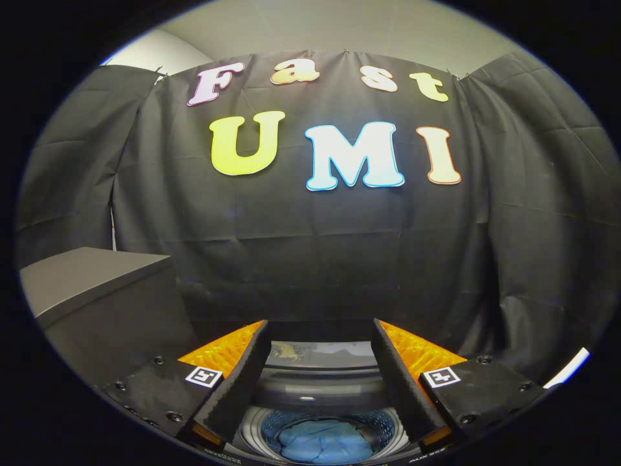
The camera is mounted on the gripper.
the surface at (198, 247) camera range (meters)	0.720
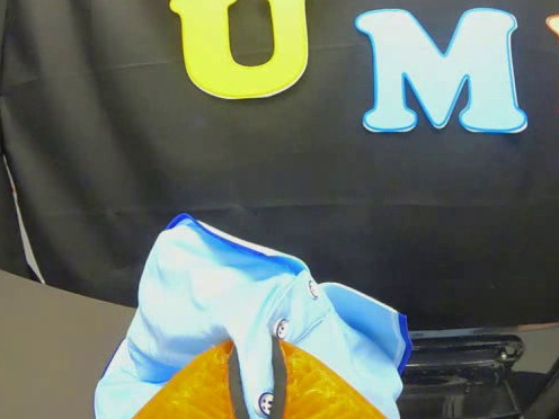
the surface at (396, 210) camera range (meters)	0.786
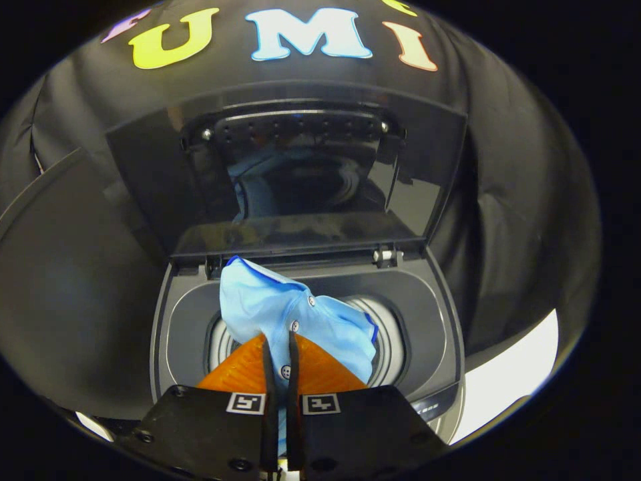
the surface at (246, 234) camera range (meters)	0.252
